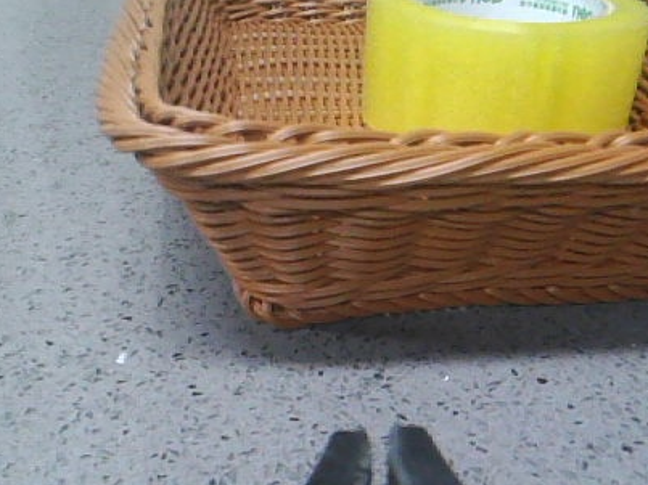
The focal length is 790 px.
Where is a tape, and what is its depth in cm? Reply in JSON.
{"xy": [496, 50], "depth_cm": 27.6}
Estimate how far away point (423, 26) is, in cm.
28.4
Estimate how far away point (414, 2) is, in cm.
30.0
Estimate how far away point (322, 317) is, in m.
0.230
